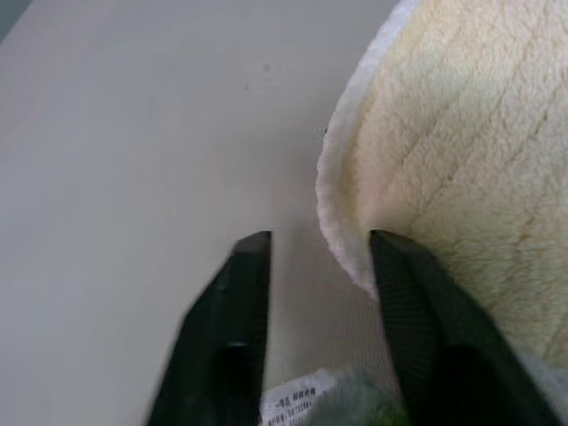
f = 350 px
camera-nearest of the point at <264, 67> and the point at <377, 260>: The point at <377, 260>
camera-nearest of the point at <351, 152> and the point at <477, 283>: The point at <477, 283>
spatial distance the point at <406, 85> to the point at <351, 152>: 2.7 centimeters
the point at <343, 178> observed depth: 11.5 centimeters
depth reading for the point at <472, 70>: 10.3 centimeters
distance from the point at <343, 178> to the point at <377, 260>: 3.1 centimeters
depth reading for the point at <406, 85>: 11.1 centimeters
